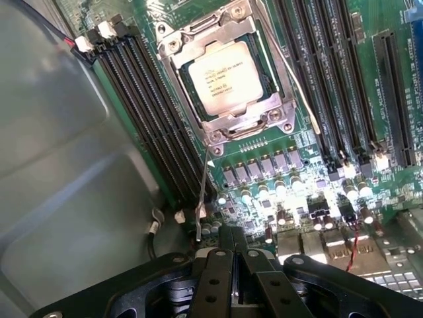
(1) Please give distance of the surface at 338,240 from the lever at 202,193.
Solution: 11.7 cm.
(2) Give me the depth of the lever at 202,193.
Solution: 21.8 cm.
(3) Taking the surface at 259,12 as the reference, how far behind it is the surface at 170,129 in depth?
Solution: 4.4 cm.
